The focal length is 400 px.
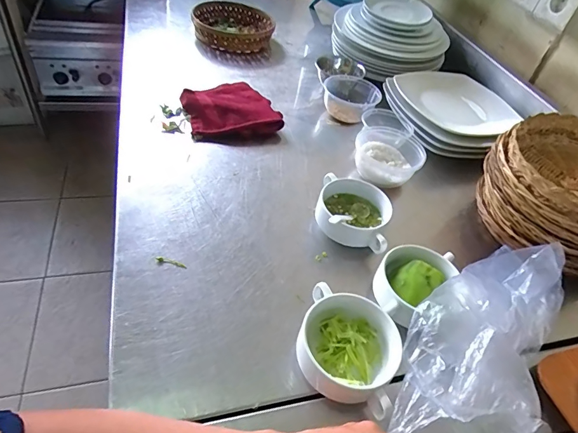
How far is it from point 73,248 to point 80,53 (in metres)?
0.850

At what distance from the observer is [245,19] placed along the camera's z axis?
1.076m

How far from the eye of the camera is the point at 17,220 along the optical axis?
5.041ft

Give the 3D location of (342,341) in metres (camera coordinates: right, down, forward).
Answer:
(0.057, 0.134, 0.421)

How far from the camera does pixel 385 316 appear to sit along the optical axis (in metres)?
0.437

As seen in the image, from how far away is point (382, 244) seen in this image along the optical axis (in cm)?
51.3

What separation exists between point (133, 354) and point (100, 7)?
1956 millimetres

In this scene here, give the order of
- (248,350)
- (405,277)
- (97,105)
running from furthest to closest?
1. (97,105)
2. (405,277)
3. (248,350)

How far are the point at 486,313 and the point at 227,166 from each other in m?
0.432

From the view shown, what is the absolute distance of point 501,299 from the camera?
43.4cm

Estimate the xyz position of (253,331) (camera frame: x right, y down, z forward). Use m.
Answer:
(-0.040, 0.130, 0.450)

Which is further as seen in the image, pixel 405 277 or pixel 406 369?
pixel 405 277

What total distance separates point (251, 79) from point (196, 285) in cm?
53.2

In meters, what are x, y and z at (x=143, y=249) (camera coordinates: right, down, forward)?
(-0.183, 0.041, 0.499)

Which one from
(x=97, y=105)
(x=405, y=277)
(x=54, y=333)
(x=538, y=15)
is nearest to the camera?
(x=405, y=277)

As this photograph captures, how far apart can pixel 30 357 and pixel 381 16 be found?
1375 mm

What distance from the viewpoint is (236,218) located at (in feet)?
1.850

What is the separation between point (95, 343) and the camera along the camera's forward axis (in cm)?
123.8

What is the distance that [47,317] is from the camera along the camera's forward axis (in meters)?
1.295

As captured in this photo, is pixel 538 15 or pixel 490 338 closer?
pixel 490 338

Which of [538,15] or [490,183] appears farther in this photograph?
[538,15]

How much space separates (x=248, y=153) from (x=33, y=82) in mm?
1408

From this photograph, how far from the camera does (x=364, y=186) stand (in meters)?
0.593
